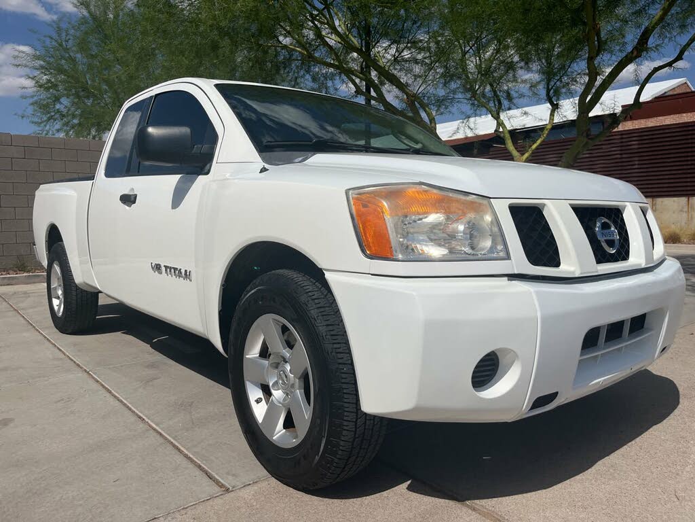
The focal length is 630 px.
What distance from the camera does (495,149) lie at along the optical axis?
2222 cm

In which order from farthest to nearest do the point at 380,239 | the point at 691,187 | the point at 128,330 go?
the point at 691,187 → the point at 128,330 → the point at 380,239

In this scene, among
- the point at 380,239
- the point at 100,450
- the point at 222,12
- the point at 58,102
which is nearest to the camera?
the point at 380,239

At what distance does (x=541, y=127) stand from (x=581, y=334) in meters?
18.7

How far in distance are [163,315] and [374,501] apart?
64.6 inches

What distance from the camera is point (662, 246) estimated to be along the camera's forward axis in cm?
293

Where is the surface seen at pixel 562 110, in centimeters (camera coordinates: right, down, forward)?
(440, -308, 1286)

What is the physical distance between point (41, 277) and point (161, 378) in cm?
583

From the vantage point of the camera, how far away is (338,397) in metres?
2.11

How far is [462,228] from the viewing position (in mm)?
2078

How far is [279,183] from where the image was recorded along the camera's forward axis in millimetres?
2406

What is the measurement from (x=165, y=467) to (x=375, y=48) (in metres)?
9.21

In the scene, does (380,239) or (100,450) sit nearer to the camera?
(380,239)

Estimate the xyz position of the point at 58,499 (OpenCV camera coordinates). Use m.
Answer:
(-1.08, 0.89, 2.35)

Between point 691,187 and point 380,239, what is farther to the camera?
point 691,187

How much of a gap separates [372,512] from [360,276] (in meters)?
0.86

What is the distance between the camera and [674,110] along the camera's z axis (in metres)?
19.2

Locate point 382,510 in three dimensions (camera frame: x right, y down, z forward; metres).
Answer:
(0.12, 0.89, 2.24)

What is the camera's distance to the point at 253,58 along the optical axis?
10.5 m

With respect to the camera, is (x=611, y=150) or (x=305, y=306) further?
(x=611, y=150)

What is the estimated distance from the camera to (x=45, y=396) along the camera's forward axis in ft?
11.5

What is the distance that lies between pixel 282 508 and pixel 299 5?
819cm

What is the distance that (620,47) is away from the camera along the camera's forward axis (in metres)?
9.33
